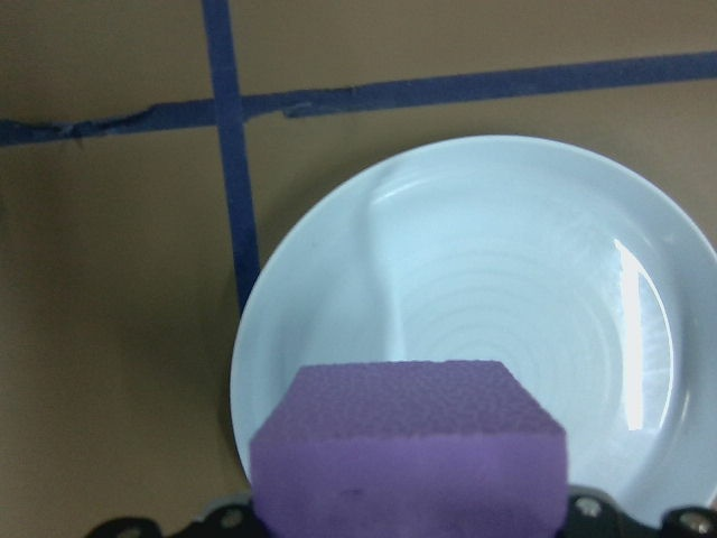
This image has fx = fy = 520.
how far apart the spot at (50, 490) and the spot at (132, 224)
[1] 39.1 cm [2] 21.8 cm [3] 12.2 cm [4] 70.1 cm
3
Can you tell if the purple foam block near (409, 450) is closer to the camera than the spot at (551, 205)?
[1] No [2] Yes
2
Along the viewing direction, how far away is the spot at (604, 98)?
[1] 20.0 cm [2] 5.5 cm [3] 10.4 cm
1
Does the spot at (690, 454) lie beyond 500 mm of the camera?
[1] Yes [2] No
2
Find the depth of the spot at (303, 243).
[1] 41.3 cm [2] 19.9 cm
2
